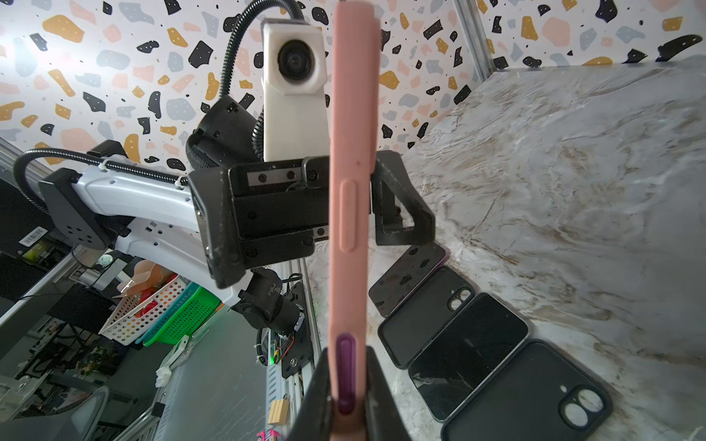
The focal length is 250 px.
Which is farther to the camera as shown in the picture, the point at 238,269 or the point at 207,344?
the point at 207,344

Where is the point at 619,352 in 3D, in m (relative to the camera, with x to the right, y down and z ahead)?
(0.254, 0.118, 0.232)

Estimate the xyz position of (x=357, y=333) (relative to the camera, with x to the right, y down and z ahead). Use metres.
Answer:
(0.002, 0.028, 0.064)

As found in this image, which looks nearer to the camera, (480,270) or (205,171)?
(205,171)

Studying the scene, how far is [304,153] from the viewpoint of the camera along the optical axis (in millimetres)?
180

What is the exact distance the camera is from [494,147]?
49.9cm

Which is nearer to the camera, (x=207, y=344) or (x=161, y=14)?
(x=161, y=14)

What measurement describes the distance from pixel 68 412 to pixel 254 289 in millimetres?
1498

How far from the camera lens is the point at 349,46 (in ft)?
0.19

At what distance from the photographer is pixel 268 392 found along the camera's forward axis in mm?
460

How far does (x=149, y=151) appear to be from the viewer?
24.29 inches

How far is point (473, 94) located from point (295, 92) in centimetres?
68.0

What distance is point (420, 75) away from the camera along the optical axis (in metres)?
0.70

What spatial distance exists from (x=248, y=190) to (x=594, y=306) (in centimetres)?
35.8

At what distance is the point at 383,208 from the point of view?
0.18 metres

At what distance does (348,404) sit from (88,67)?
804 mm

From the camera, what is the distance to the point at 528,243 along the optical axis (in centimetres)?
34.3
